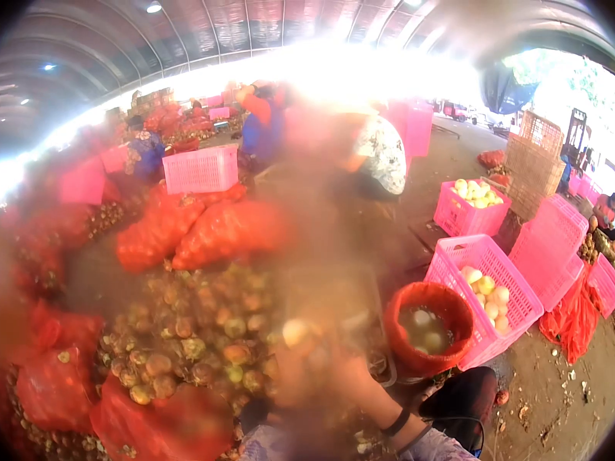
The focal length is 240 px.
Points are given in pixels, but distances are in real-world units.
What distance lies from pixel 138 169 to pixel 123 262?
3.680 feet

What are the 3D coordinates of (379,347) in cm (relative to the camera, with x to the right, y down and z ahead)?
(23.6, 37.9, 67.6)

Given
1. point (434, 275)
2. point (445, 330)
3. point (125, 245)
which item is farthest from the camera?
point (125, 245)

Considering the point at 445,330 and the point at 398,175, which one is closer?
the point at 445,330

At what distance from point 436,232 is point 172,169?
199.6cm

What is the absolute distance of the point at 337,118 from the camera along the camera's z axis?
122.2cm

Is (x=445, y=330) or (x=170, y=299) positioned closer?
(x=445, y=330)

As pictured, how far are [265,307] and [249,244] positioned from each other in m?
0.475

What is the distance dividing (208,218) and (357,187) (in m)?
0.902

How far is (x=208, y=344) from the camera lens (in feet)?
2.525

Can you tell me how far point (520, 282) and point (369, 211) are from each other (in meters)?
1.045

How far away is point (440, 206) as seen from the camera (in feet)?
4.486

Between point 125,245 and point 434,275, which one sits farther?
point 125,245

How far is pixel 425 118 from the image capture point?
180.1 centimetres

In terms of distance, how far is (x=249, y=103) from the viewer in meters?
1.503

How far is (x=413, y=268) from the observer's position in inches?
52.43

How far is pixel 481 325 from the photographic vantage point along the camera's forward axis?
0.600 m

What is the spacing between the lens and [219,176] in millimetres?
1501

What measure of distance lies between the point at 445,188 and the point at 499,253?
61.0 cm

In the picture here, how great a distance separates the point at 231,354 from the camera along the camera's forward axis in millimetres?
708

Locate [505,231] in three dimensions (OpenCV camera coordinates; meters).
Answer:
(1.527, -0.001, 1.350)

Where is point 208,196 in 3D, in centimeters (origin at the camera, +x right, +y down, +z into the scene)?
(-71.7, -25.0, 160.3)

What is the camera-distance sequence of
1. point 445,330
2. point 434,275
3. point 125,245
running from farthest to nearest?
point 125,245 → point 434,275 → point 445,330
